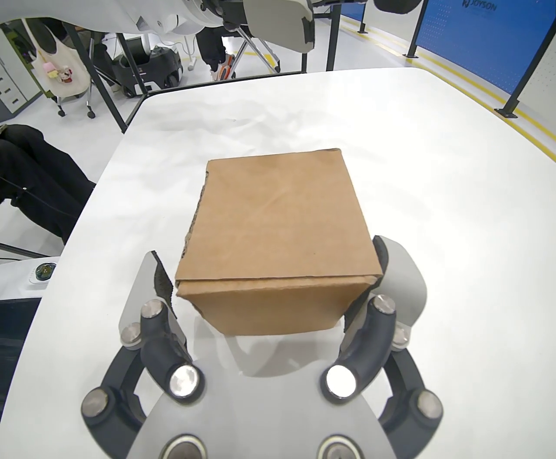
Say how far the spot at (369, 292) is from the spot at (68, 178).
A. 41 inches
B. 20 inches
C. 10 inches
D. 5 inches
A
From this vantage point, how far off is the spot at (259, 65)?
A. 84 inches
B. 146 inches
A
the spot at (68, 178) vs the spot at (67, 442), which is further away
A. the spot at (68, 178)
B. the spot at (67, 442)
A
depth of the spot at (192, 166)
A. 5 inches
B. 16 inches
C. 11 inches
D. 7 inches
C
